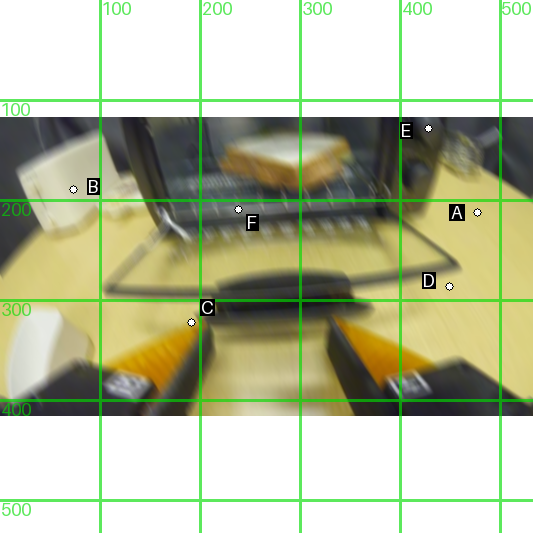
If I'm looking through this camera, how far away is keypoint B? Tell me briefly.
From the lens, keypoint B is about 29.0cm away.
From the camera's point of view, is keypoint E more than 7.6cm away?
Yep.
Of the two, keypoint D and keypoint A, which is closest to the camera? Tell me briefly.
Of keypoint D and keypoint A, the lower depth value goes to keypoint D.
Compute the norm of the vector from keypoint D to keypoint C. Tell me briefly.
The segment joining keypoint D and keypoint C has a length of 23.5cm.
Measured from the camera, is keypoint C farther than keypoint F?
Nope.
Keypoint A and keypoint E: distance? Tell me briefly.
Keypoint E lies at a distance from keypoint A of about 22.8cm.
